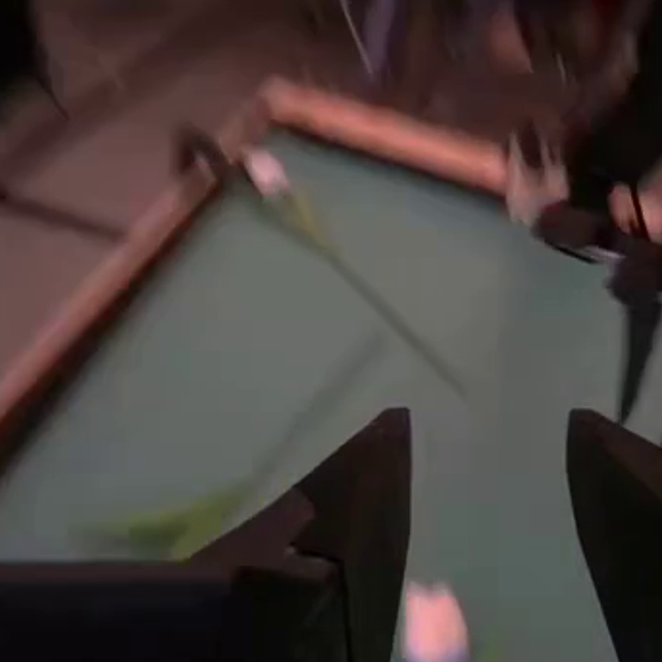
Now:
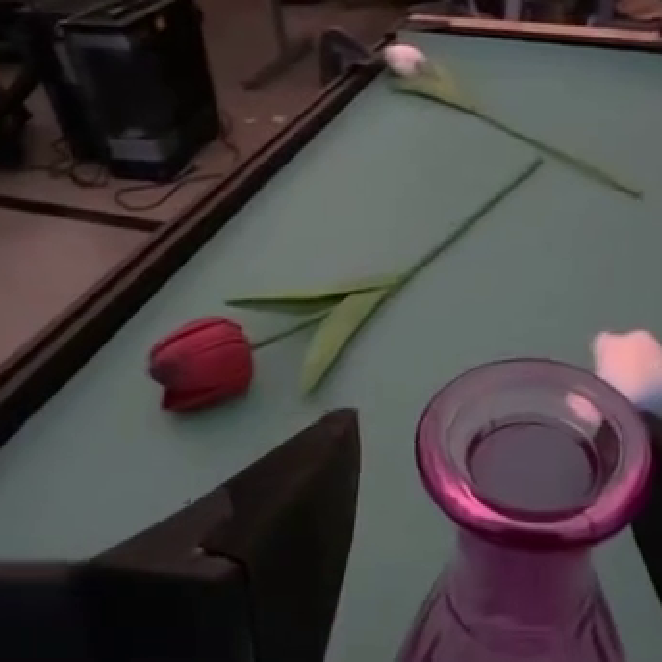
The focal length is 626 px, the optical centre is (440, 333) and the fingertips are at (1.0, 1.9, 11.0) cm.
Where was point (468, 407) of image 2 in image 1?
out of view
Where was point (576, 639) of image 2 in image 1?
out of view
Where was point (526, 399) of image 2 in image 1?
out of view
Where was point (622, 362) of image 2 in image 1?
[426, 628]
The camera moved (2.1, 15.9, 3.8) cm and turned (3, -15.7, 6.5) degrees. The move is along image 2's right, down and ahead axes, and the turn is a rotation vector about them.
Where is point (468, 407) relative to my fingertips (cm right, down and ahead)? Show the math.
Same point in image 1: out of view, so can't triangulate
Estimated depth: about 9.7 cm
Right of the camera = (x - centre x) * depth / focal length = (468 - 440) * 9.7 / 626 = 0.4 cm
Down from the camera = (y - centre y) * depth / focal length = (407 - 333) * 9.7 / 626 = 1.1 cm
From the fingertips = (right, down, depth) - fingertips = (0.4, 1.1, 9.7) - (1.0, 1.9, 11.0) = (-0.6, -0.8, -1.3) cm
If I closed now, would that point be between the fingertips? maybe
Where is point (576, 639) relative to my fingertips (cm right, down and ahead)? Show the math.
Same point in image 1: out of view, so can't triangulate
Estimated depth: about 10.1 cm
Right of the camera = (x - centre x) * depth / focal length = (576 - 440) * 10.1 / 626 = 2.2 cm
Down from the camera = (y - centre y) * depth / focal length = (639 - 333) * 10.1 / 626 = 4.9 cm
From the fingertips = (right, down, depth) - fingertips = (2.2, 4.9, 10.1) - (1.0, 1.9, 11.0) = (1.2, 3.0, -0.9) cm
If I closed now, would that point be between the fingertips? no
